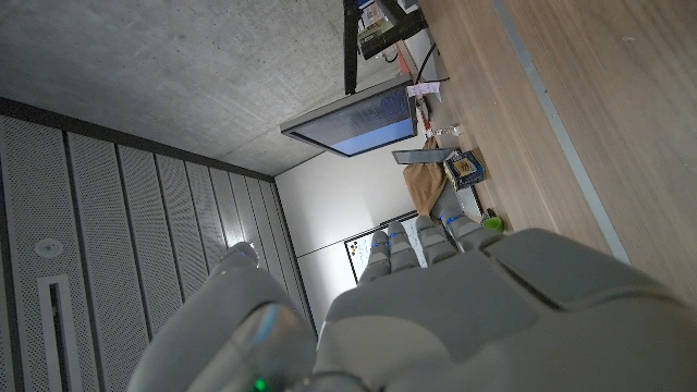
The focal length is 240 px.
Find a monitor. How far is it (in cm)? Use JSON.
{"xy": [366, 121], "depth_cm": 79.2}
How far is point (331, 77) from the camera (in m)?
1.602
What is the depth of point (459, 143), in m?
0.836
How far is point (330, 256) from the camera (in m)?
2.511
